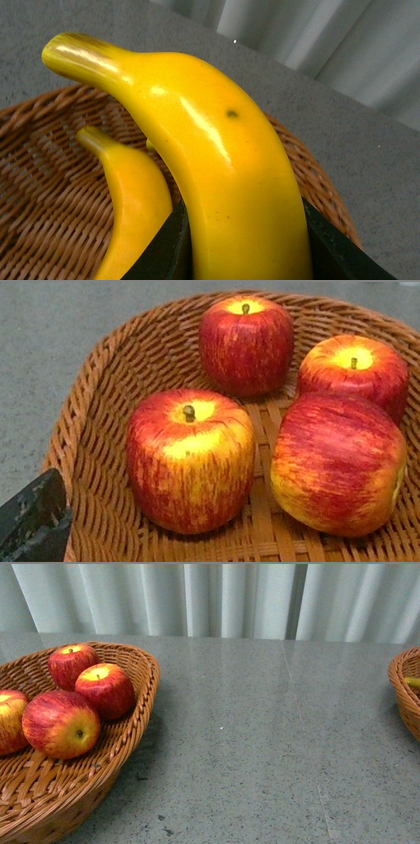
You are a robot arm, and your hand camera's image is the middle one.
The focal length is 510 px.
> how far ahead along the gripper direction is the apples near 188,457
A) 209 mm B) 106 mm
B
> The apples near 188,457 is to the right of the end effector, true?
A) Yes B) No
B
